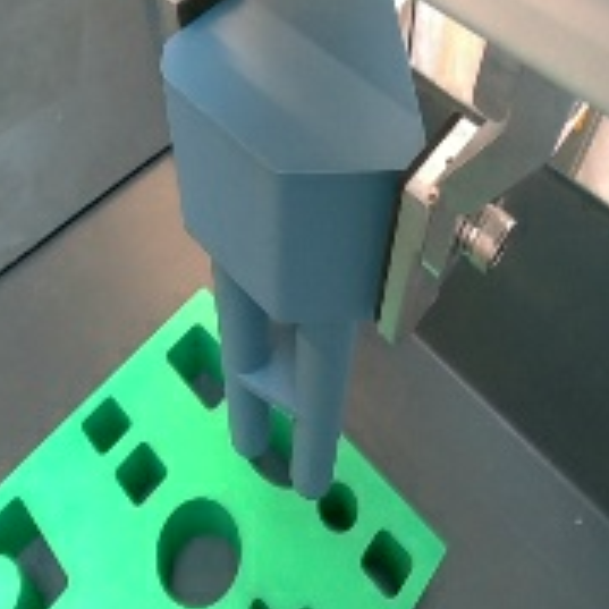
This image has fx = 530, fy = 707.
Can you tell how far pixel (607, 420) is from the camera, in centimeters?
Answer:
37.4
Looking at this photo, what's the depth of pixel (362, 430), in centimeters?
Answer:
42.5
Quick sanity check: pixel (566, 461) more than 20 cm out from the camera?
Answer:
Yep
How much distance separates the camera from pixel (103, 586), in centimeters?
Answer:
30.6
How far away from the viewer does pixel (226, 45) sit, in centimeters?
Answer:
14.2
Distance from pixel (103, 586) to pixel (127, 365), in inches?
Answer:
4.7
